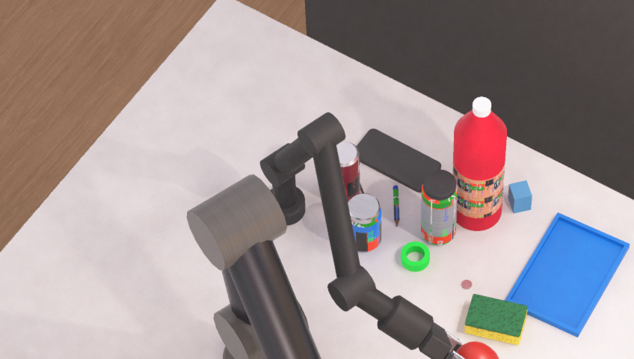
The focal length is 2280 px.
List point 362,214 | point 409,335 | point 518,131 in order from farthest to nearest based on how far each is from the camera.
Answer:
point 518,131, point 362,214, point 409,335

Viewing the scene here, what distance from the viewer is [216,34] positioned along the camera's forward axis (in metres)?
4.207

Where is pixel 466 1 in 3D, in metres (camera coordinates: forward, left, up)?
(4.328, -0.283, 0.337)

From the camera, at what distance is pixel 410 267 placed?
3.894 m

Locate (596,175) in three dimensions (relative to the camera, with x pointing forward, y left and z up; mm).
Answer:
(4507, -552, 8)

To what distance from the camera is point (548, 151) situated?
14.907ft

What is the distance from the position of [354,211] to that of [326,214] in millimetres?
251

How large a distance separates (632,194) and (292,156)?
3.264 ft

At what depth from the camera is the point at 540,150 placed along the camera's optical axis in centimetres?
455.7

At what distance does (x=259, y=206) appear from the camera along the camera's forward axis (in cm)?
347.0

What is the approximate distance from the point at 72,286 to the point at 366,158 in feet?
1.859

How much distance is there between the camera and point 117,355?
3826 millimetres

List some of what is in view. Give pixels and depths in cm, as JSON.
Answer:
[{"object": "sponge", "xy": [496, 319], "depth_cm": 380.5}]

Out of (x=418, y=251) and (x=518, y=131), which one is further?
(x=518, y=131)

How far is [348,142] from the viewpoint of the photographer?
12.783 feet

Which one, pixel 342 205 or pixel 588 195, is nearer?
pixel 342 205

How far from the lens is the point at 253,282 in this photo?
3492 mm

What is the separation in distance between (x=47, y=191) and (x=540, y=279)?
5.230 feet
